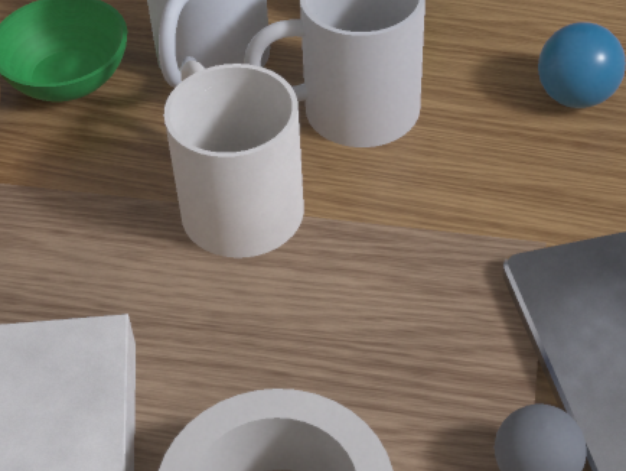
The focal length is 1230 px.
the point at (208,460) depth from viewpoint (cm): 57.2
Distance (the point at (147,172), the bowl at pixel (59,46)) (cm): 13.2
depth reading for the point at (147,172) (cm): 75.3
